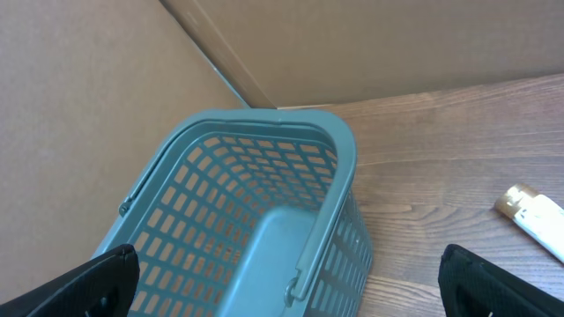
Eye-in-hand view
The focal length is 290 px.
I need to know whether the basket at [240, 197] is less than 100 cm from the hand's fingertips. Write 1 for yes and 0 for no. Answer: 1
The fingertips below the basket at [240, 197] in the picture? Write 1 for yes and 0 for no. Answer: 1
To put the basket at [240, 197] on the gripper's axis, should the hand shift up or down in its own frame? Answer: down
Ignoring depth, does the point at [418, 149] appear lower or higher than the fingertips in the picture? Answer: higher
